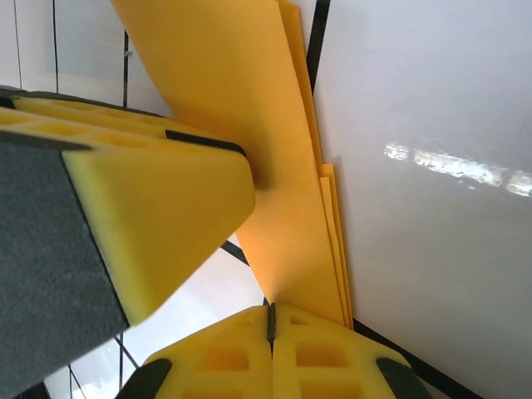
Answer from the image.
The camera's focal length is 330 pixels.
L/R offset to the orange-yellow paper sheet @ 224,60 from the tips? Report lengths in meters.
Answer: left 0.013
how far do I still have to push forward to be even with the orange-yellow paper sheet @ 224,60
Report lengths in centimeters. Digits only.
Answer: 3.1
